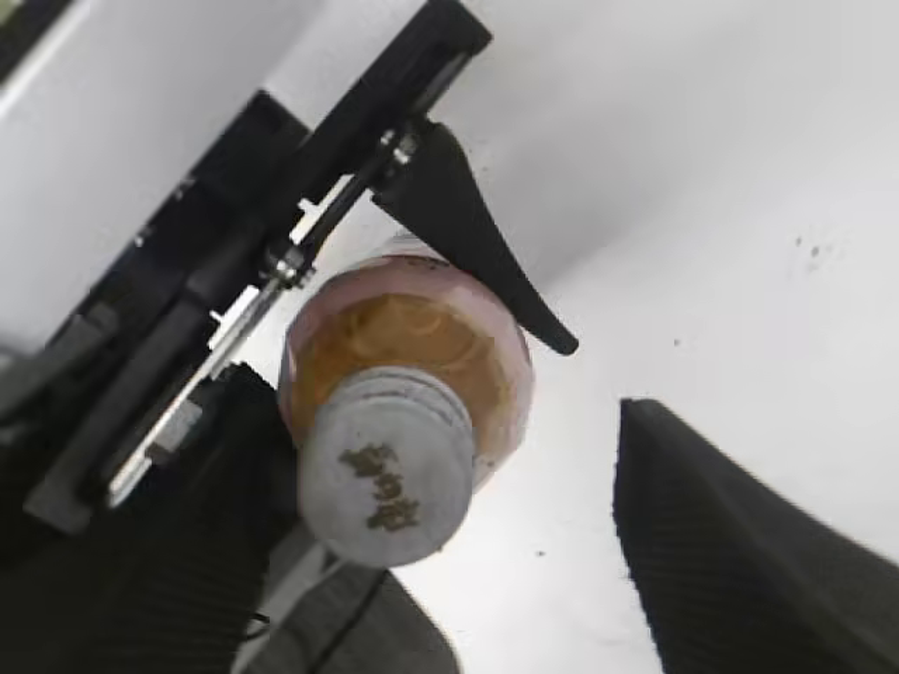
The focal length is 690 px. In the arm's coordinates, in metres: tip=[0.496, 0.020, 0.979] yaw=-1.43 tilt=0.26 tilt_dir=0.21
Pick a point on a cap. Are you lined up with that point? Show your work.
Cap: at (386, 465)
Spot straight below the gripper: (446, 455)
Error right in the picture ≈ -0.010 m
Error up in the picture ≈ 0.002 m
Picture right, in the arm's axes = (cos(yaw), sin(yaw)) = (cos(-1.43), sin(-1.43)) = (0.140, -0.990)
Picture up, in the arm's axes = (-sin(yaw), cos(yaw)) = (0.990, 0.140)
Move = error right × picture right + error up × picture up = -0.010 × (0.140, -0.990) + 0.002 × (0.990, 0.140) = (0.001, 0.010) m
Goal = tip + move = (0.496, 0.020) + (0.001, 0.010) = (0.497, 0.030) m
Distance to move = √(0.001² + 0.010²) = 0.010 m
Lined up (within 0.02 m)? 0.010 < 0.02, so yes
